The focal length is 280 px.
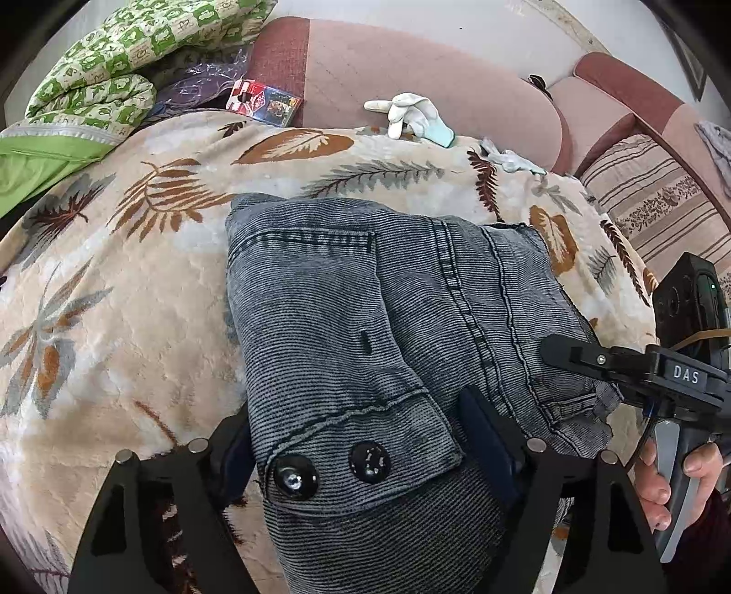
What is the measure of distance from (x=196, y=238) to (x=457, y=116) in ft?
1.62

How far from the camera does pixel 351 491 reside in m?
0.07

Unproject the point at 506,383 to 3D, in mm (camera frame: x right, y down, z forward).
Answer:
(70, 34, 123)

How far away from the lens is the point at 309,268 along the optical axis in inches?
4.75

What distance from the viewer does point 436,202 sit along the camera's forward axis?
0.925 ft

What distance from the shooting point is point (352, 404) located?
0.09m

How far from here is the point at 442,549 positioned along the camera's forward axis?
63 mm

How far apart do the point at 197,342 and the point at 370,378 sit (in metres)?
0.11

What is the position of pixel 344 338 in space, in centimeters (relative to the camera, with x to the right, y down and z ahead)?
(-0.8, 0.9, 11.0)

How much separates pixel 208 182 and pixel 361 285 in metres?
0.22

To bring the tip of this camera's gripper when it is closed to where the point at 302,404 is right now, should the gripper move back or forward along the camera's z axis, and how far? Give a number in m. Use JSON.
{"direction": "back", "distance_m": 0.048}

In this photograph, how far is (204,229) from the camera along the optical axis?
0.19m

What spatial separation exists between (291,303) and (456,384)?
0.07 m

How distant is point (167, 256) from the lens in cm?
17.1

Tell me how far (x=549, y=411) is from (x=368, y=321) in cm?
10.8

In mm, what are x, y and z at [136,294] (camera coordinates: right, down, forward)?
(-159, -14, 148)

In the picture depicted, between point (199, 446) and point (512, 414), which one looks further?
point (512, 414)

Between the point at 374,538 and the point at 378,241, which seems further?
the point at 378,241

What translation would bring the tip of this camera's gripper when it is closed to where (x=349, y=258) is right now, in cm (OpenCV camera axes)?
(-0.7, -6.2, 0.5)

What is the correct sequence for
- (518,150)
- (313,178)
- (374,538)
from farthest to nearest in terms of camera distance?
(518,150), (313,178), (374,538)

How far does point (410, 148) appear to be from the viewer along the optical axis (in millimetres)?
365

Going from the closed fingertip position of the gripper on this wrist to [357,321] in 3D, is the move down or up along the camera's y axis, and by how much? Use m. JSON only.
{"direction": "up", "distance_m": 0.032}

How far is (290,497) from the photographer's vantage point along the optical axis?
6.7 cm

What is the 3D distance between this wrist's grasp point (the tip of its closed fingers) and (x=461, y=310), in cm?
6.3

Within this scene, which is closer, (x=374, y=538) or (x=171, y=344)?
(x=374, y=538)

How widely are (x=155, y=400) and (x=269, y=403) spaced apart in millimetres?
97

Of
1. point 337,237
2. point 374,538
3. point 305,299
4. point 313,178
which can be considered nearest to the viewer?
point 374,538
